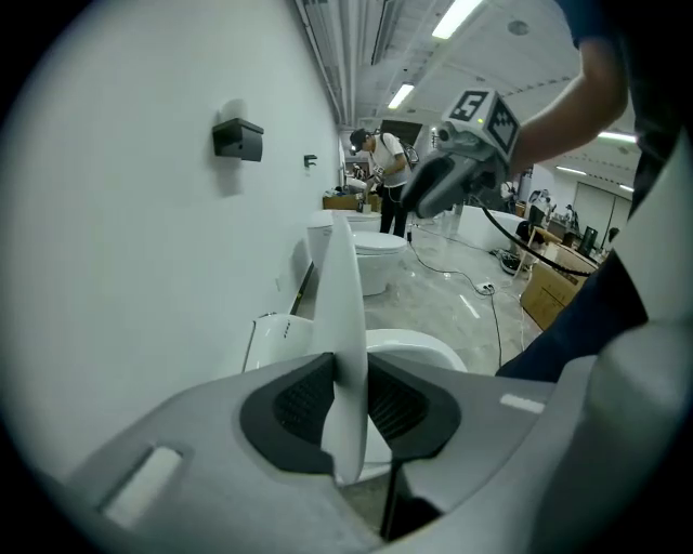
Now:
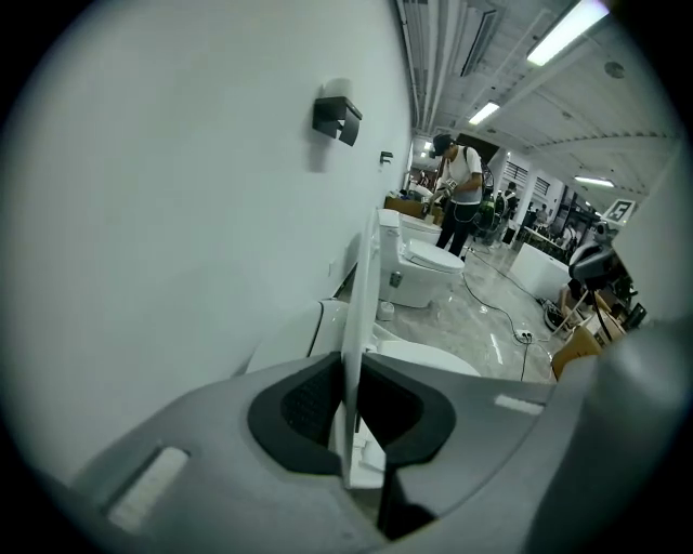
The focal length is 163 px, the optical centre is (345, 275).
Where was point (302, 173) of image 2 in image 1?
[216, 201]
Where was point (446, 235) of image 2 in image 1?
[387, 219]
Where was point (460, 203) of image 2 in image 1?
[392, 186]
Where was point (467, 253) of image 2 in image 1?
[412, 230]
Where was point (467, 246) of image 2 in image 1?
[410, 223]
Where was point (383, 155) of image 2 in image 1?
[307, 158]
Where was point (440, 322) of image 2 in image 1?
[401, 301]
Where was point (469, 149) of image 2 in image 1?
[386, 135]
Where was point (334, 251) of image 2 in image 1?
[276, 265]
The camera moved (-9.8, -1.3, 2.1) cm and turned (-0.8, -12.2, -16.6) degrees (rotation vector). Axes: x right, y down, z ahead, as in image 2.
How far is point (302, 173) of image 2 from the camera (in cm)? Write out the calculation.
In image 1: (216, 201)
Lens distortion: too large to triangulate
Depth by eye ≈ 47.1 cm
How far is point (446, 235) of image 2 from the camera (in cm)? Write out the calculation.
In image 1: (387, 219)
Lens distortion: too large to triangulate
Depth by eye ≈ 176.7 cm
